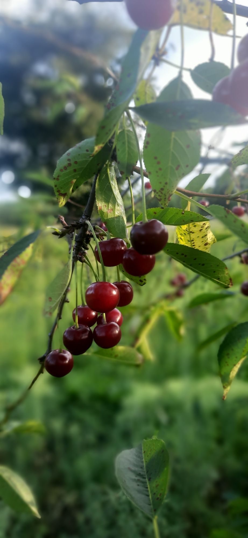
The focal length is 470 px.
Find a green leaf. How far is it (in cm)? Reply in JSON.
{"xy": [169, 148], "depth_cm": 22.1}
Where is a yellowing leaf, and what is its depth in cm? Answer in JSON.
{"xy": [196, 235], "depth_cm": 28.6}
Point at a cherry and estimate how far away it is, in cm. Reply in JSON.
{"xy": [149, 236], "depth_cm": 22.3}
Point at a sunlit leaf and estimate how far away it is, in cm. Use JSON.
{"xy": [144, 474], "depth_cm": 28.2}
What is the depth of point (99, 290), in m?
0.254
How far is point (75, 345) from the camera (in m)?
0.273
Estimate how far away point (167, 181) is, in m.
0.230
